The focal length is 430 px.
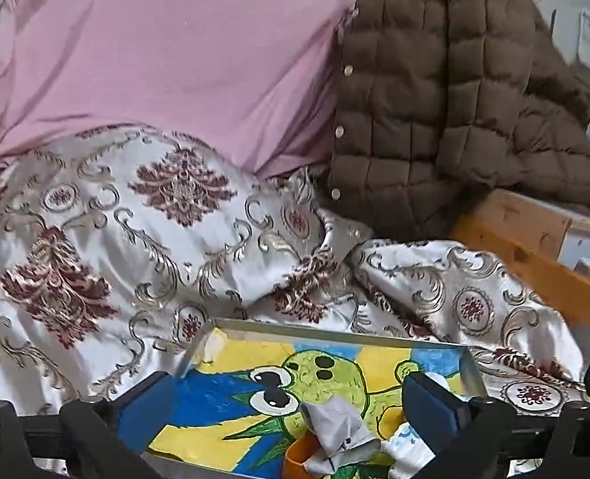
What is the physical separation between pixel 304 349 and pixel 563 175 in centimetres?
61.0

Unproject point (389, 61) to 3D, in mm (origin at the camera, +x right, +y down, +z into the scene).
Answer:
(190, -364, 814)

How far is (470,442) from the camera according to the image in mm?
75

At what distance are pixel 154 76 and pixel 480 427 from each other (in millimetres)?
1040

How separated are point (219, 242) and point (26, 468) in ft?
1.915

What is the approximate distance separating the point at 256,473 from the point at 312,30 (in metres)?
1.040

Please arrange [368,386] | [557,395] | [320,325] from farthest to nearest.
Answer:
[320,325], [368,386], [557,395]

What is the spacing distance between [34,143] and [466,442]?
87.5 cm

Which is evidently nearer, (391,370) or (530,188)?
(391,370)

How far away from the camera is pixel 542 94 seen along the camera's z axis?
0.785m

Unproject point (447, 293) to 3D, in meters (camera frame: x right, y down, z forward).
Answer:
(0.239, 0.082, 0.642)

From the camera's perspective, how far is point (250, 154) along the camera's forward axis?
104.4cm

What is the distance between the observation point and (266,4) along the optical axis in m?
0.995

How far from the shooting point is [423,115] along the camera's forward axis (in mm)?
806

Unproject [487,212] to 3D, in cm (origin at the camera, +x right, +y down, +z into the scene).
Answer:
(36.0, -5.6, 75.2)

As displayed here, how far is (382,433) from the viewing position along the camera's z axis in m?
0.427

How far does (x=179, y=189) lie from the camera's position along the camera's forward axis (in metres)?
0.685

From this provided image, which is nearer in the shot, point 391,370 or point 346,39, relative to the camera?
point 391,370

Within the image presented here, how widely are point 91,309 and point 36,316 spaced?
0.283 feet

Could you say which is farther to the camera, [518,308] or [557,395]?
[518,308]

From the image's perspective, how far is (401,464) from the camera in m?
0.320

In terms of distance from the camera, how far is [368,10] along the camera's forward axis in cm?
83.9

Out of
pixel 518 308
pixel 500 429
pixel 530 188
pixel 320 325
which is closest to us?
pixel 500 429
